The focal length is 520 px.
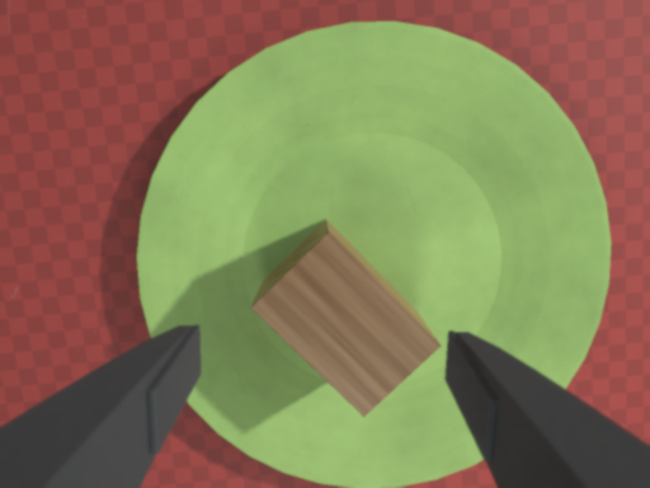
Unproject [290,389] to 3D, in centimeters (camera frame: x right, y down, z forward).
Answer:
(-2.1, 8.9, 31.5)

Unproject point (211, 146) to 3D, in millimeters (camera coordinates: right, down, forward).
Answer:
(-63, -54, 285)

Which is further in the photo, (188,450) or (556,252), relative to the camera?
(188,450)

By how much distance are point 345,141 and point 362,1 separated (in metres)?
0.08

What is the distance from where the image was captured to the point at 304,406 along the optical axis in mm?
315

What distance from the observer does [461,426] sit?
314mm

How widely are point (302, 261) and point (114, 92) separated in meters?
0.15

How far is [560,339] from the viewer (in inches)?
11.99

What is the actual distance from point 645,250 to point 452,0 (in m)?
0.19

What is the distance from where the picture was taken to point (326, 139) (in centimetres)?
29.7

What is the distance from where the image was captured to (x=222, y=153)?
0.29 m

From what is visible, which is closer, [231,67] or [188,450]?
[231,67]

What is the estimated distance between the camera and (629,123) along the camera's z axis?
11.93 inches

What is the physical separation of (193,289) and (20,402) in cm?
13.6

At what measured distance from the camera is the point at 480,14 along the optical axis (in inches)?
11.51

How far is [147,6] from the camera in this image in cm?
28.9

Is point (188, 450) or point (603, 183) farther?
point (188, 450)

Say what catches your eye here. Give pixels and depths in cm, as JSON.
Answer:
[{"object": "block", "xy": [344, 318], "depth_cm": 24.9}, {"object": "plate", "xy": [411, 201], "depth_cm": 30.3}]
